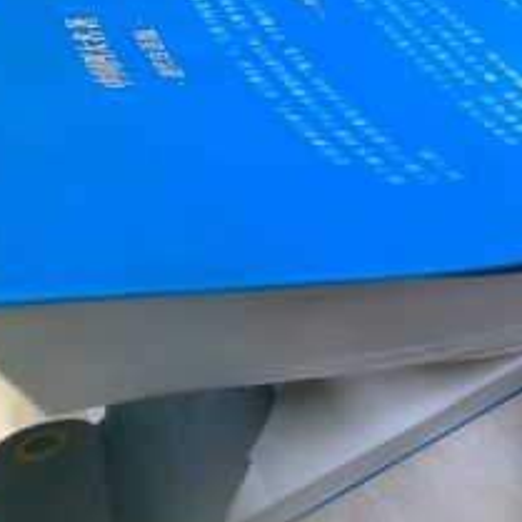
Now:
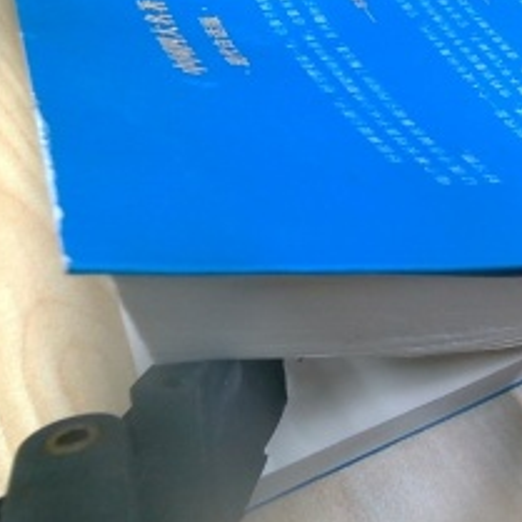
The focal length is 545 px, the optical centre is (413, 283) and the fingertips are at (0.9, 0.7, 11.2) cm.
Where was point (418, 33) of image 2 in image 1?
[373, 26]
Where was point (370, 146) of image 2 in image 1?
[315, 149]
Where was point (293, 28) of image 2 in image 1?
[236, 34]
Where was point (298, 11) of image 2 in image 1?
[242, 15]
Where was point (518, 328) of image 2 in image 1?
[499, 334]
